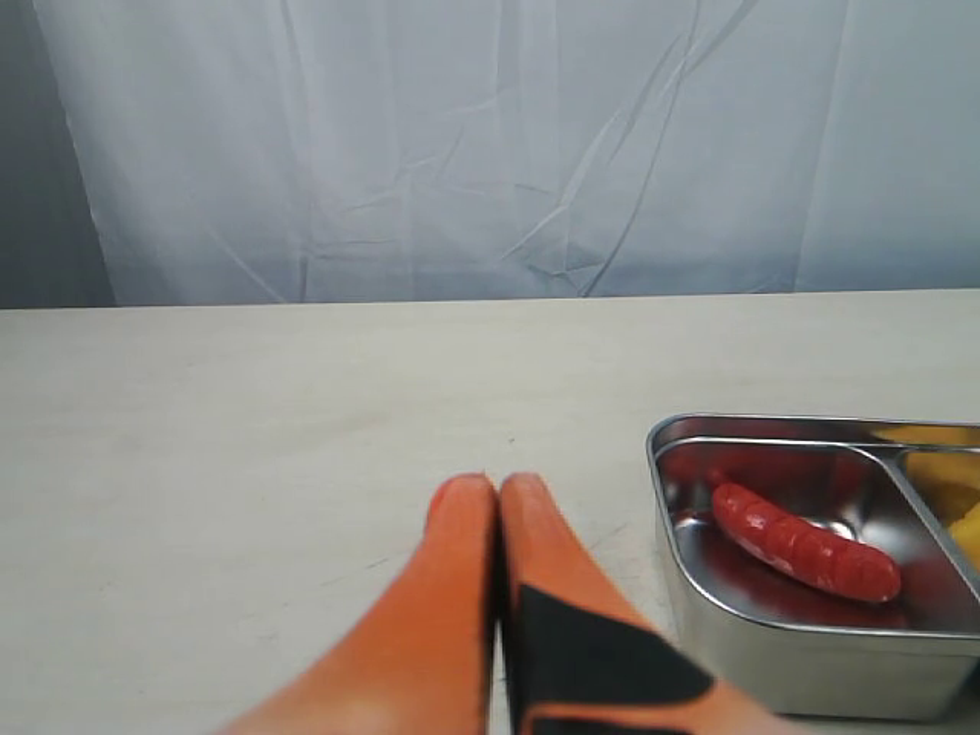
- depth of the sausage @ x=846, y=567 (centimeters): 37
- the sausage @ x=846, y=567 span across (centimeters): 3
- camera range to the lunch box (centimeters): 30
